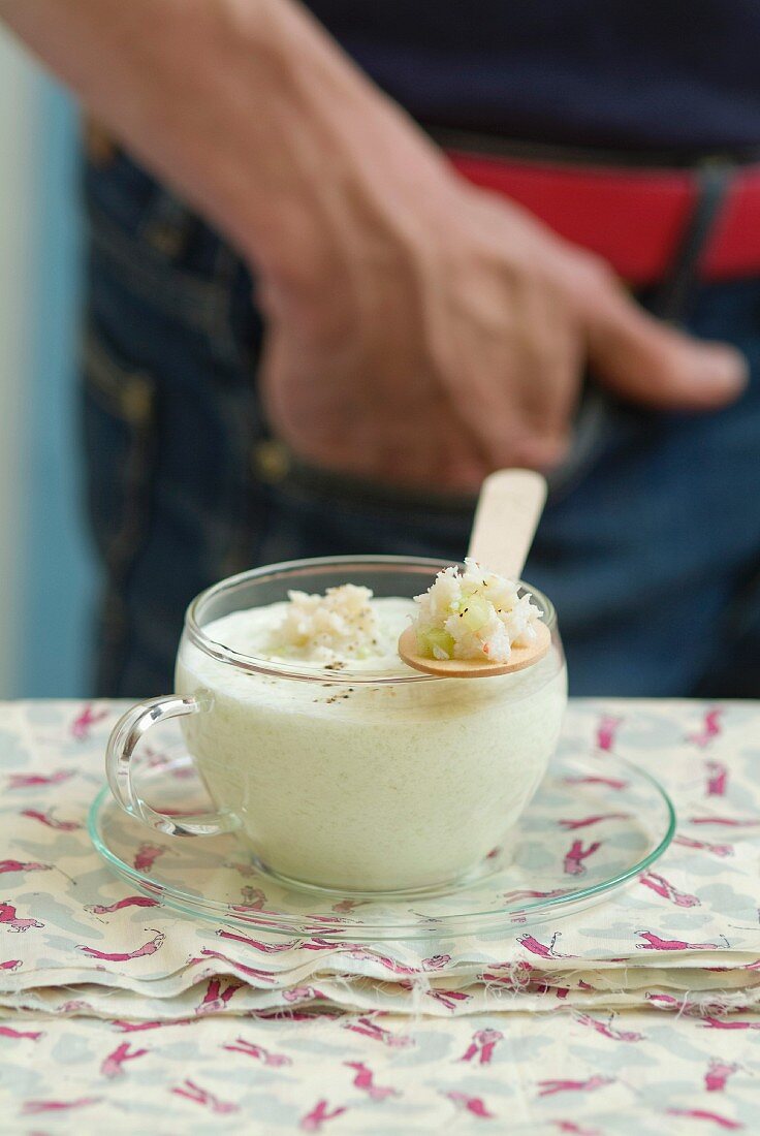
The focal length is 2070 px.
Query: Tell me how far into the scene the wooden spoon sits, measured from the camera. In millimeters, please. No need to be exact.
Result: about 521 mm
Query: For the belt loop @ (693, 240) and the glass saucer @ (497, 898), how much farther from the camera is the first? In millimeters, please. No need to be exact.
Result: about 256 mm
Query: I want the depth gap: how far behind the spot at pixel (483, 965) is the spot at pixel (412, 455)? In millimeters, please. No need to be exact.
Result: about 286 mm
Query: the depth at the glass cup? In millimeters, please. No need to be exact.
Result: about 461 mm
Query: Let me know the depth of the spot at pixel (646, 846). In millimeters, please. No need to be exact.
Result: about 508 mm
Query: how far away is the spot at pixel (265, 865) from the camera in this shot
In millimeters, please. No need to be exact.
Result: about 498 mm
